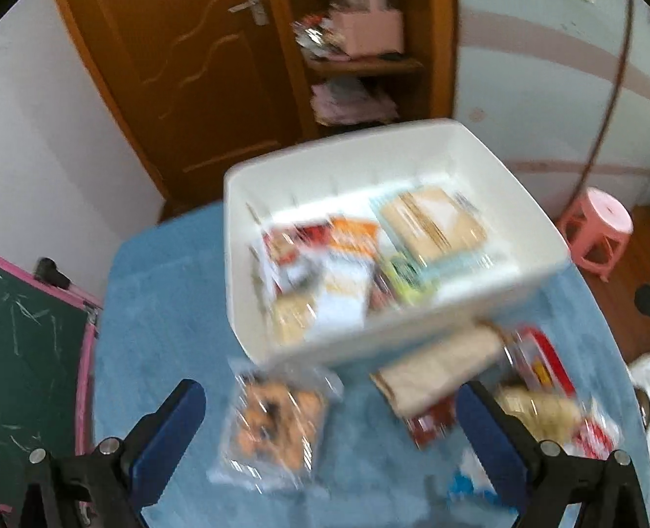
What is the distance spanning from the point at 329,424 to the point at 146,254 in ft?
1.21

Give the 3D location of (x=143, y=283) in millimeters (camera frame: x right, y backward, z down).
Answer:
(-263, -380, 22)

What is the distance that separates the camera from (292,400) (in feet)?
0.75

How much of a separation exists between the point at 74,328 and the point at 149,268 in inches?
13.39

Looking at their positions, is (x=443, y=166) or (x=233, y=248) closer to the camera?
(x=233, y=248)

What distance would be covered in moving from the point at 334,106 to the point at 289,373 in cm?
98.8

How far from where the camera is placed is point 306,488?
0.21 meters

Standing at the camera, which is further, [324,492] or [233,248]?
[233,248]

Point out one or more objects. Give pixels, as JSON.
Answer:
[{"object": "green chalkboard", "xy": [2, 357]}]

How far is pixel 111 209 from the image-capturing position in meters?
1.04

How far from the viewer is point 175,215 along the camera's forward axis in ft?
4.98

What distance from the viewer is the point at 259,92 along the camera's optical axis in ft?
3.88

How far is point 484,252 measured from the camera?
0.32 m

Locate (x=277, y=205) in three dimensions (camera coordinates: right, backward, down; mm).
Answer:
(-63, -398, -79)

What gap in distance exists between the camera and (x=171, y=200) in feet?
5.07

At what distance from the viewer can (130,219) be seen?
1175 millimetres

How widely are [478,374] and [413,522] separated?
0.14 meters
